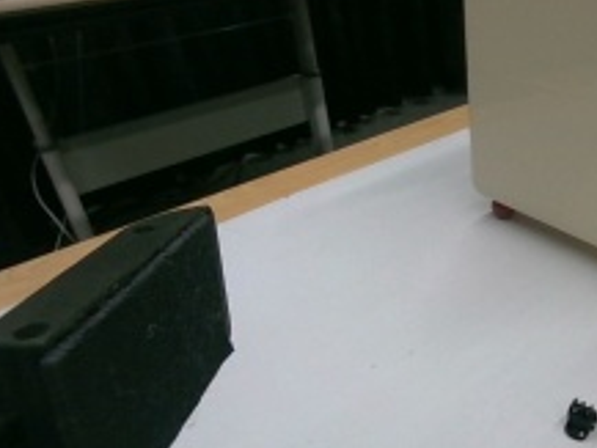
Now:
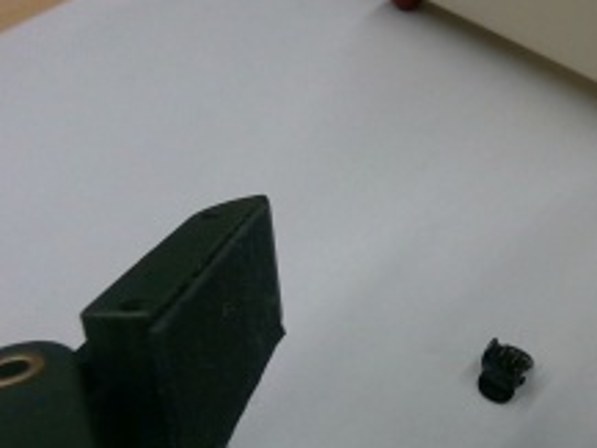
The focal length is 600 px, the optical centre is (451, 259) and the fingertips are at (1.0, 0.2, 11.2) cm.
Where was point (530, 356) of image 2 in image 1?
out of view
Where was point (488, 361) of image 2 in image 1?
[572, 413]
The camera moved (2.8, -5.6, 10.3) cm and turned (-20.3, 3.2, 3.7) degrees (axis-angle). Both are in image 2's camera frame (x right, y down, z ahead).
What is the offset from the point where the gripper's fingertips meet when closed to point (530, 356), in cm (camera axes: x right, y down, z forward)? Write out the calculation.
Same point in image 1: out of view, so can't triangulate
Depth ≈ 15.7 cm
Right of the camera = (x − centre x) × depth ÷ focal length = (530 − 451) × 15.7 ÷ 600 = 2.1 cm
Down from the camera = (y − centre y) × depth ÷ focal length = (356 − 259) × 15.7 ÷ 600 = 2.5 cm
Offset = (right, down, depth) − fingertips = (2.1, 2.5, 15.7) − (1.0, 0.2, 11.2) = (1.1, 2.3, 4.5) cm
Between the fingers? no
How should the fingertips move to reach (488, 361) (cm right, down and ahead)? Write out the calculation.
Same point in image 1: (572, 413)
Lens distortion: small
Without the rotation = (572, 413) rotated by (20.3, -3.2, -3.7) degrees = (537, 190)
Shift in y = 190 − 361 = -171 px
Pixels from centre = 190 − 259 = -69 px
Depth = (focal length × move down − pixels from centre × move ahead) ÷ shift = (600 × (-5.6) − (-69) × 10.3) ÷ (-171) = (-3360 − (-710.7)) ÷ (-171) = -2649.3 ÷ (-171) = 15.5 cm
Right of the camera = (x − centre x) × depth ÷ focal length = (488 − 451) × 15.5 ÷ 600 = 1.0 cm
Down from the camera = (y − centre y) × depth ÷ focal length = (361 − 259) × 15.5 ÷ 600 = 2.6 cm
Offset = (right, down, depth) − fingertips = (1.0, 2.6, 15.5) − (1.0, 0.2, 11.2) = (0.0, 2.4, 4.3) cm
Between the fingers? no
